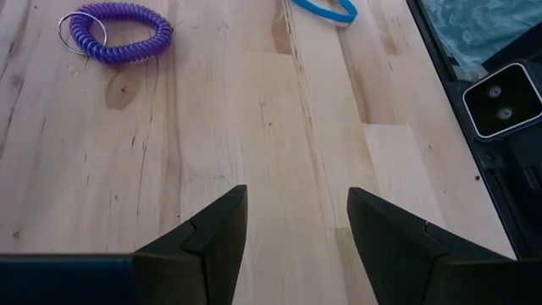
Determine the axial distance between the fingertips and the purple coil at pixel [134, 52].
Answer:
7.2 cm
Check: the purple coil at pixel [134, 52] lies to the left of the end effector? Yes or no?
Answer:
yes
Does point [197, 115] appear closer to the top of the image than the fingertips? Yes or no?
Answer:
yes
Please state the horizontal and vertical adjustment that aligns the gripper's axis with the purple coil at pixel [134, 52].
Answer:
left: 9.1 cm and up: 5.7 cm
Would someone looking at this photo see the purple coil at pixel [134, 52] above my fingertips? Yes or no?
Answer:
yes
